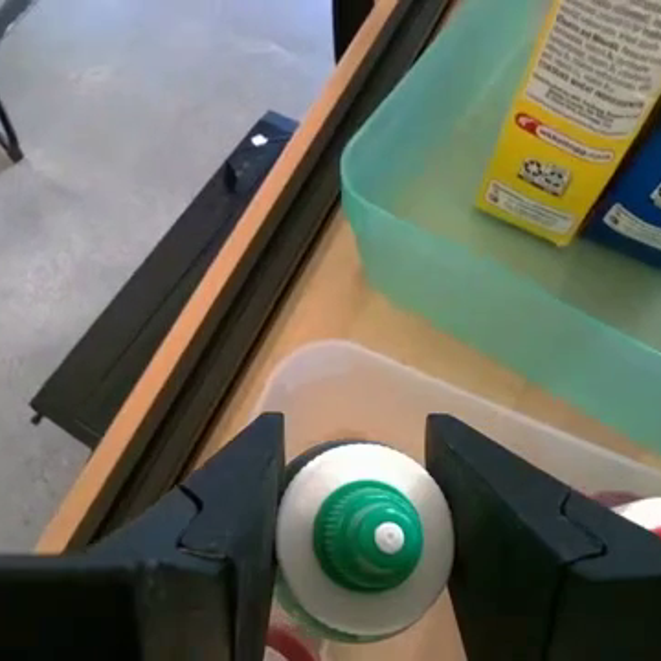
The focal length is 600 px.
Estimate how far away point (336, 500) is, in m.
0.085
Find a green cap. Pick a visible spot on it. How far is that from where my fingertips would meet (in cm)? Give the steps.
Where the fingertips would meet: pixel (352, 440), depth ~ 11.0 cm
Green cap: pixel (368, 526), depth ~ 8.1 cm
Ahead = object depth - fingertip depth = 8.1 - 11.0 = -2.9 cm
Right of the fingertips ~ 0.0 cm
Down from the fingertips ~ 0.7 cm
Total distance = sqrt(ahead**2 + right**2 + down**2) = sqrt((-2.9)**2 + 0.0**2 + 0.7**2) = 3.0 cm
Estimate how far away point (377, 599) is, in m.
0.084
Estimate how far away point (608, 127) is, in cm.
18.5
